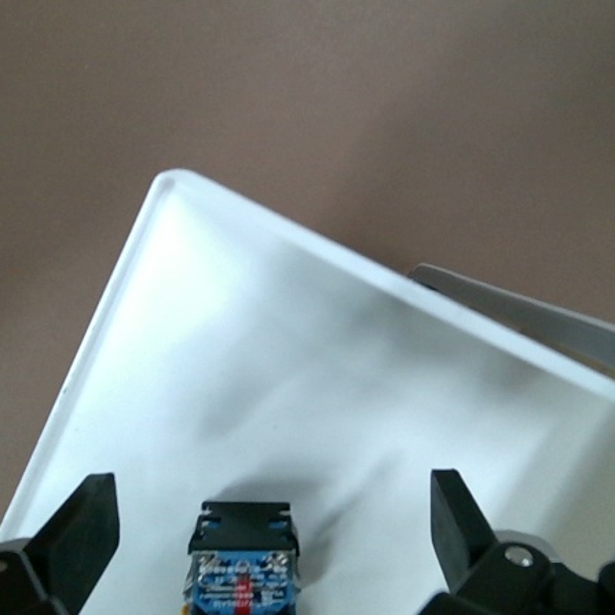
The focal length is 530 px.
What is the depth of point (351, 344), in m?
0.184
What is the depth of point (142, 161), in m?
0.371
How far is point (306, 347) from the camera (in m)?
0.183
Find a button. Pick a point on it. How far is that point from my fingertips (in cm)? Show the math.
Where the fingertips would meet: pixel (275, 480), depth ~ 16.4 cm
Button: pixel (242, 568), depth ~ 17.6 cm
Forward = object depth - fingertip depth = 17.6 - 16.4 = 1.2 cm
Right of the fingertips ~ -1.2 cm
Down from the fingertips ~ 3.4 cm
Straight-line distance = sqrt(forward**2 + right**2 + down**2) = sqrt(1.2**2 + (-1.2)**2 + 3.4**2) = 3.8 cm
